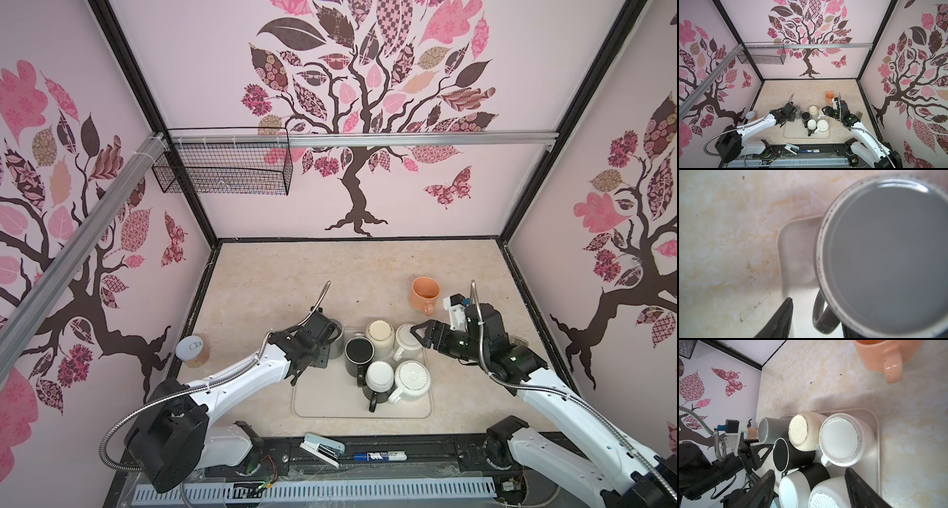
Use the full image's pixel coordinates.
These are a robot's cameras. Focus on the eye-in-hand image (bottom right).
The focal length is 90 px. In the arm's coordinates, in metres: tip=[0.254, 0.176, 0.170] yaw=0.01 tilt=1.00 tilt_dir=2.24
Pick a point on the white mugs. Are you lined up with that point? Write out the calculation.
White mugs: at (839, 440)
Going straight down, the gripper lands at: (841, 463)
Offset right in the image ~ -0.001 m
Offset up in the image ~ 0.033 m
Image right, in the arm's axes = (cos(yaw), sin(yaw)) = (cos(0.01), sin(0.01)) = (1.000, 0.010)
Image up, in the arm's axes = (-sin(yaw), cos(yaw)) = (-0.010, 1.000)
Move = offset right * image right + offset up * image up = -0.001 * (1.000, 0.010) + 0.033 * (-0.010, 1.000) = (-0.001, 0.033) m
Target = tip + move = (0.254, 0.176) + (-0.001, 0.033) = (0.253, 0.209) m
Length of the move = sqrt((-0.001)**2 + 0.033**2) = 0.033 m
Lined up (within 0.02 m)? 0.033 >= 0.02, so no
